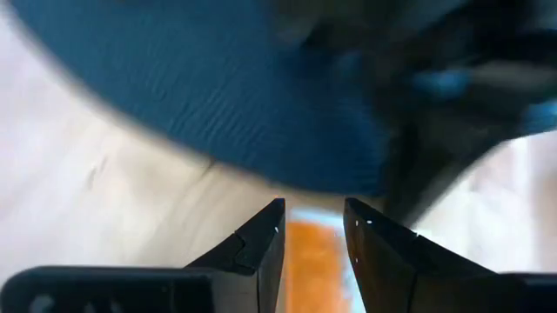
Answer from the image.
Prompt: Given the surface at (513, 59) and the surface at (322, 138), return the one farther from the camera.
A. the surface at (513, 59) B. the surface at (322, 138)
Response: B.

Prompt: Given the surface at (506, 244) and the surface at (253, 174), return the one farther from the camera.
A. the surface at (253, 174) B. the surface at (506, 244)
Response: B.

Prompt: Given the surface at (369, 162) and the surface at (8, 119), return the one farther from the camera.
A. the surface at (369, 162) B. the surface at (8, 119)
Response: A.

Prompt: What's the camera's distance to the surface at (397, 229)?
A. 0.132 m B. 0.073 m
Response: B.

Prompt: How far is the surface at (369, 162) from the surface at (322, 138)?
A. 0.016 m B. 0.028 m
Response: B.

